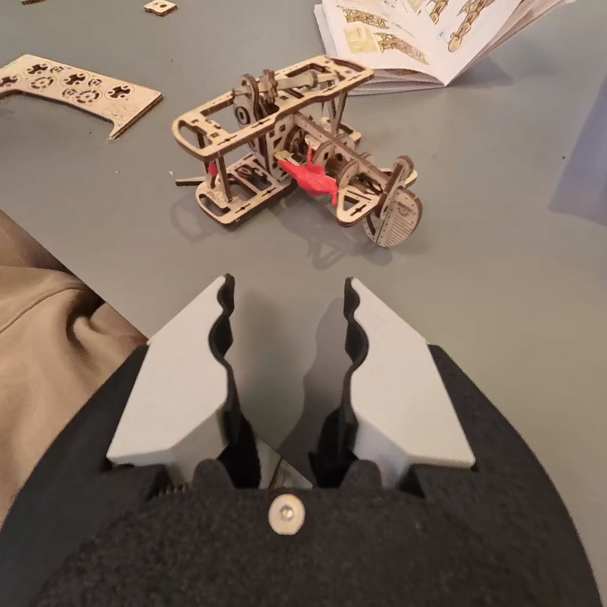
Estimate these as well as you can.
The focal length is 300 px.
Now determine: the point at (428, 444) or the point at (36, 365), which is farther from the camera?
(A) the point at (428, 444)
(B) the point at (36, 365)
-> B
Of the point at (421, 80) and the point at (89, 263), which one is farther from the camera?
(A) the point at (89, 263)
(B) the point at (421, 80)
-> B
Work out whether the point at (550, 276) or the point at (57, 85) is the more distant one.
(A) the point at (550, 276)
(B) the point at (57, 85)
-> B
